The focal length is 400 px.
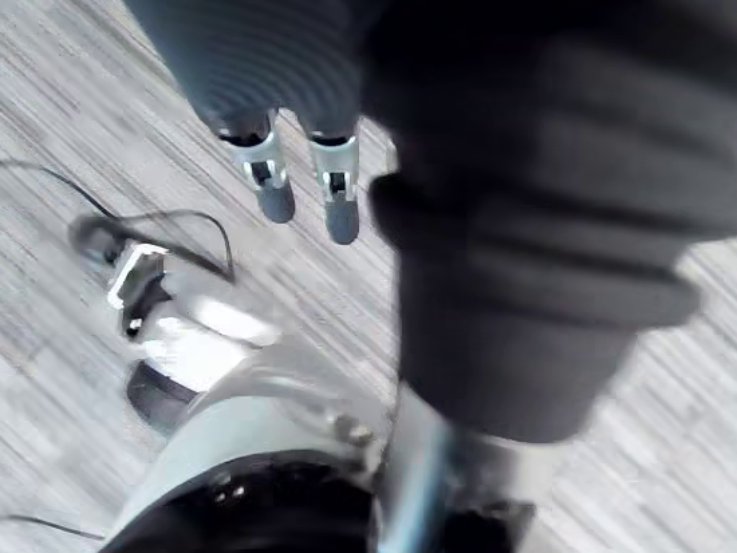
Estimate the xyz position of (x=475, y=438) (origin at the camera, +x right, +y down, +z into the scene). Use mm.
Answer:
(21, 31, 77)

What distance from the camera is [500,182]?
0.192ft

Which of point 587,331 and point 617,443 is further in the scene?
point 617,443

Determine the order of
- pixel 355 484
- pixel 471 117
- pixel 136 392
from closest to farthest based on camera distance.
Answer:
pixel 471 117 < pixel 355 484 < pixel 136 392

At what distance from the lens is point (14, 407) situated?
62.5 cm

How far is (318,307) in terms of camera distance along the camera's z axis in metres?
0.642

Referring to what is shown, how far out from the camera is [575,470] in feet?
2.112

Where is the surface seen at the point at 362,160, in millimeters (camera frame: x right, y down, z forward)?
(-9, -190, 670)

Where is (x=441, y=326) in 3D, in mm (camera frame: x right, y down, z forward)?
(13, 9, 73)

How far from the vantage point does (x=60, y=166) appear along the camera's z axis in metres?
0.635

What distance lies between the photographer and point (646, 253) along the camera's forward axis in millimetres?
60

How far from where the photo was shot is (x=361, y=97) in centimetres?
7.3

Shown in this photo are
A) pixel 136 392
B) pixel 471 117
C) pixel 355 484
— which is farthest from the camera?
pixel 136 392

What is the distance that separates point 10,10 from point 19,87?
12.4 cm

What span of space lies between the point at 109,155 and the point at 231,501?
24.86 inches

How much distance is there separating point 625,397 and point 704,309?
209 millimetres

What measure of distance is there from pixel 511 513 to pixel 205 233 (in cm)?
62.8

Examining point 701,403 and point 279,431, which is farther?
point 701,403

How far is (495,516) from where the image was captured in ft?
0.282

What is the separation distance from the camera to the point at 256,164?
0.494ft

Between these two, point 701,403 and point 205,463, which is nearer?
point 205,463

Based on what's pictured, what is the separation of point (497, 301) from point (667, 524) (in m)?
0.857

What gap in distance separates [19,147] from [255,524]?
2.373ft
